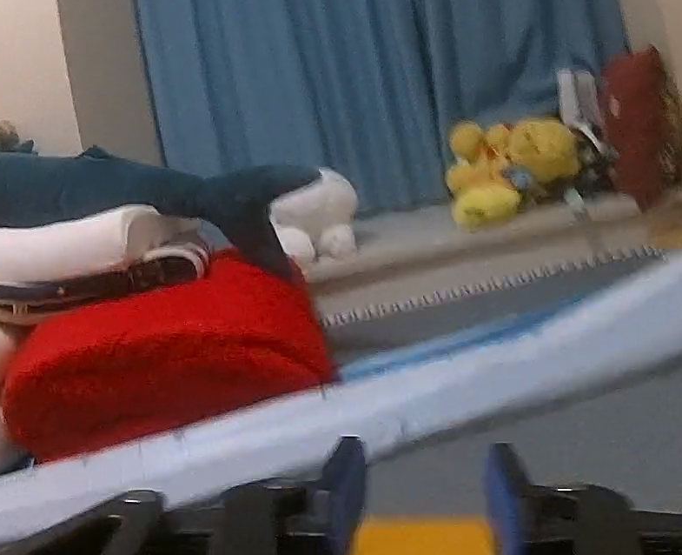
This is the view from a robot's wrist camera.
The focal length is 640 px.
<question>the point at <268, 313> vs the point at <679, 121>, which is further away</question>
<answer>the point at <679, 121></answer>
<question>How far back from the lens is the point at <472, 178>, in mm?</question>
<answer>1668 mm</answer>
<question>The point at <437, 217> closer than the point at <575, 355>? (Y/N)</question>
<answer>N</answer>
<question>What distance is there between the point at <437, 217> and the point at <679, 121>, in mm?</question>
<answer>746 mm</answer>
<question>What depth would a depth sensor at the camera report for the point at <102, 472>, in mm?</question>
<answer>959 mm</answer>
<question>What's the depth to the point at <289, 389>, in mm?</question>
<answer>1078 mm</answer>
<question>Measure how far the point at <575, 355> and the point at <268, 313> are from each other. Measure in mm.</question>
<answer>524 mm</answer>
